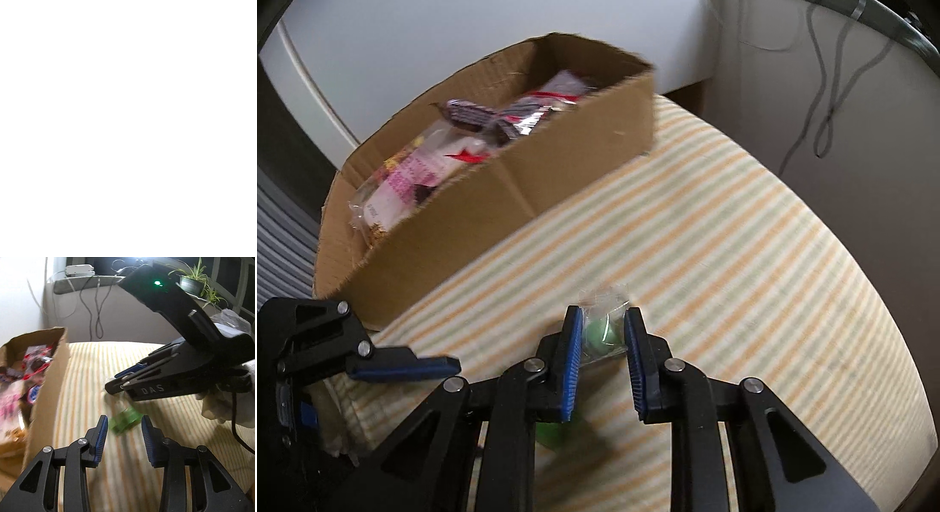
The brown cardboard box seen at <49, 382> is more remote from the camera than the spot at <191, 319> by 5 centimetres.
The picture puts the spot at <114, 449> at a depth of 12 centimetres.
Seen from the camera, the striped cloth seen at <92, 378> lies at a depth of 19 centimetres.
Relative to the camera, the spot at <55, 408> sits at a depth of 14 centimetres.
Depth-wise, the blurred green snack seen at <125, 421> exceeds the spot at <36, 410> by 7 centimetres.
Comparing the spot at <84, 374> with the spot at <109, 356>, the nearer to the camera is the spot at <84, 374>.
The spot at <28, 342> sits 19 centimetres from the camera.
